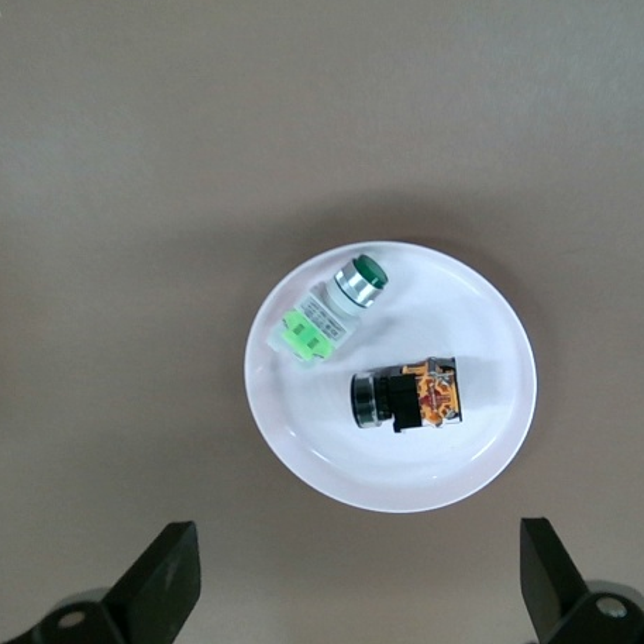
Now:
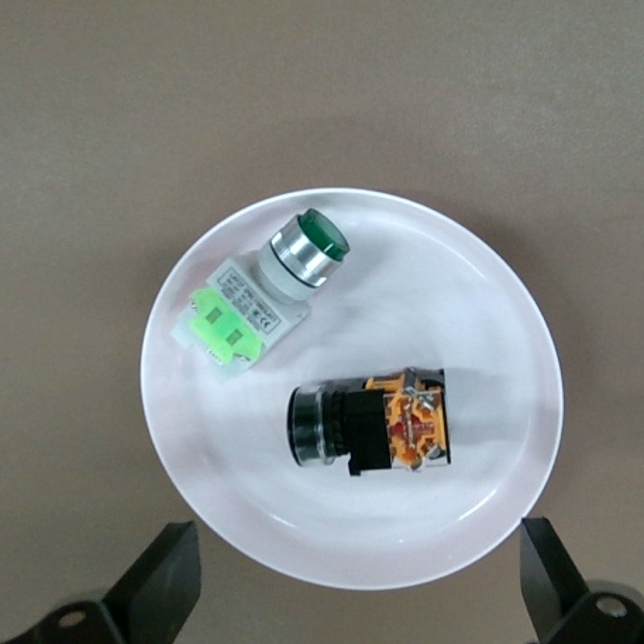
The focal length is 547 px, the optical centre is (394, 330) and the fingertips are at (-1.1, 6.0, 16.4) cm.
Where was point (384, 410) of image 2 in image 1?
[416, 388]
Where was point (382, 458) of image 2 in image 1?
[415, 420]
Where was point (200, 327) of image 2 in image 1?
[289, 337]
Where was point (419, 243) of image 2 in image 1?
[436, 273]
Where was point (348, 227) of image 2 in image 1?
[387, 264]
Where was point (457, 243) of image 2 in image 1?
[462, 274]
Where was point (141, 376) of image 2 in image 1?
[245, 370]
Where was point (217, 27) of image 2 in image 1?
[288, 131]
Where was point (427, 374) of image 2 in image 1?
[444, 361]
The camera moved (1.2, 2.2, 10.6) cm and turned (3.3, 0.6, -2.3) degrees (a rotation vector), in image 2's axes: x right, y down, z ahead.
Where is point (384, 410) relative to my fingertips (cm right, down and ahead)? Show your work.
In image 1: (416, 388)
Lens distortion: small
Corrected for the turn = (416, 388) rotated by (-3.3, -0.6, 2.3) degrees = (407, 421)
Shift in x = 407 − 384 = 23 px
Pixels from centre = 407 − 394 = 13 px
Depth = (focal length × move right − pixels from centre × move ahead) ÷ shift = (547 × 1.2 − 13 × 10.6) ÷ 23 = (656.4 − 137.8) ÷ 23 = 518.6 ÷ 23 = 22.5 cm
Right of the camera = (x − centre x) × depth ÷ focal length = (384 − 394) × 22.5 ÷ 547 = -0.4 cm
Down from the camera = (y − centre y) × depth ÷ focal length = (410 − 330) × 22.5 ÷ 547 = 3.3 cm
Offset = (right, down, depth) − fingertips = (-0.4, 3.3, 22.5) − (-1.1, 6.0, 16.4) = (0.7, -2.7, 6.1) cm
Between the fingers? no
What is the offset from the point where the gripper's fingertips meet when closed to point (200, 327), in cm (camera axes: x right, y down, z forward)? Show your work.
In image 1: (289, 337)
Lens distortion: small
Corrected for the turn = (289, 337) rotated by (-3.3, -0.6, 2.3) degrees = (282, 364)
Shift in x = 282 − 200 = 82 px
Pixels from centre = 282 − 394 = -112 px
Depth = (focal length × move right − pixels from centre × move ahead) ÷ shift = (547 × 1.2 − (-112) × 10.6) ÷ 82 = (656.4 − (-1187.2)) ÷ 82 = 1843.6 ÷ 82 = 22.5 cm
Right of the camera = (x − centre x) × depth ÷ focal length = (200 − 394) × 22.5 ÷ 547 = -8.0 cm
Down from the camera = (y − centre y) × depth ÷ focal length = (327 − 330) × 22.5 ÷ 547 = -0.1 cm
Offset = (right, down, depth) − fingertips = (-8.0, -0.1, 22.5) − (-1.1, 6.0, 16.4) = (-6.9, -6.1, 6.1) cm
Between the fingers? no
